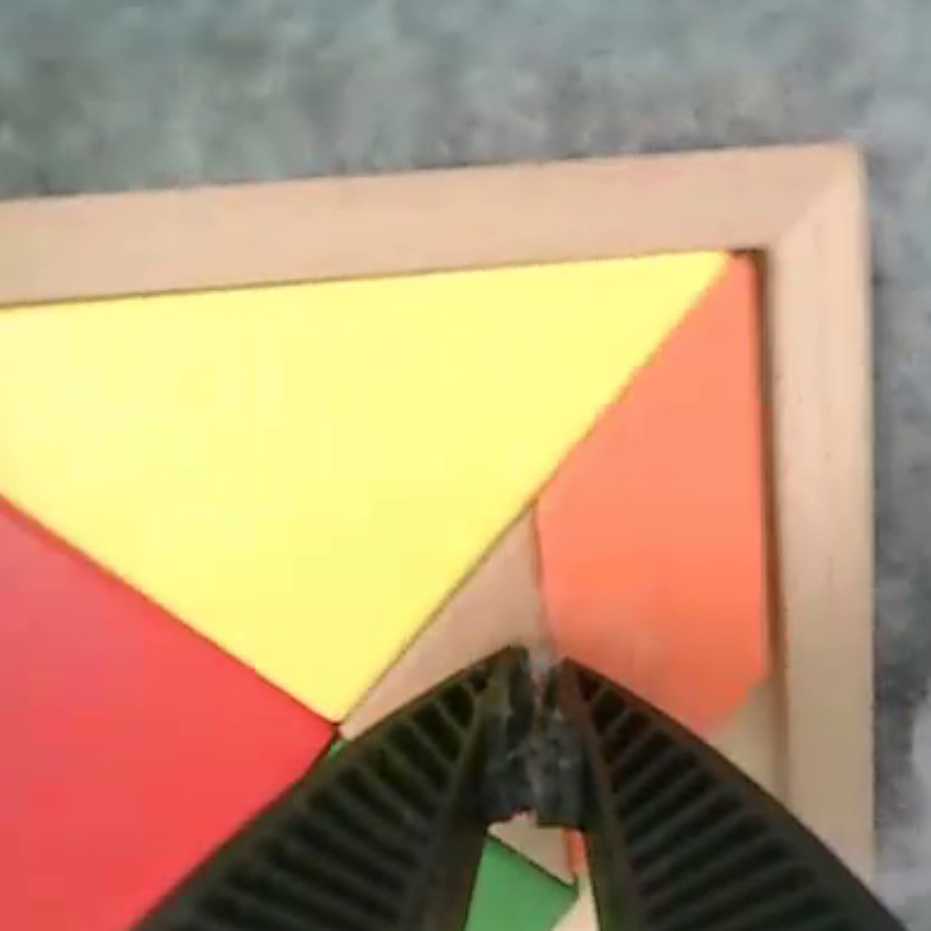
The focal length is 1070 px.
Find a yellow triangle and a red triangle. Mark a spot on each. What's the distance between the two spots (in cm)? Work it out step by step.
Yellow triangle: pixel (294, 459), depth ≈ 12.1 cm
Red triangle: pixel (83, 747), depth ≈ 12.7 cm
Difference in the image plane ≈ 4.3 cm
Depth difference = 12.7 − 12.1 = 0.6 cm
Total distance = √(difference in the image plane² + depth difference²) = √(4.3² + 0.6²) = 4.3 cm
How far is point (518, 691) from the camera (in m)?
0.123
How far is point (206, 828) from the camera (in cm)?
13.1
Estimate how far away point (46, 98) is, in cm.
11.7
